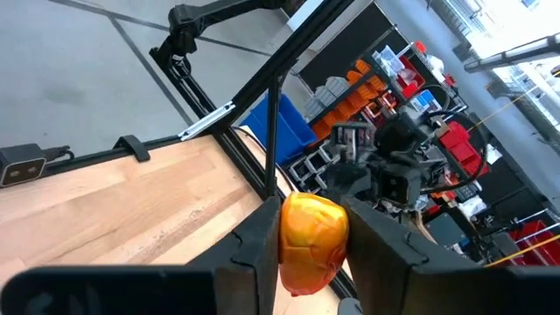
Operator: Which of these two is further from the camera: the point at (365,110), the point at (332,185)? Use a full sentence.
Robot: Of the pair the point at (365,110) and the point at (332,185), the one farther out is the point at (365,110).
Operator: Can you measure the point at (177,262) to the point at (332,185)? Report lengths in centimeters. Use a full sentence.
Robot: The vector from the point at (177,262) to the point at (332,185) has a length of 29 centimeters.
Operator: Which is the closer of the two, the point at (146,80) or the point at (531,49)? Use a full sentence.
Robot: Between the point at (531,49) and the point at (146,80), the nearer to the camera turns out to be the point at (146,80).
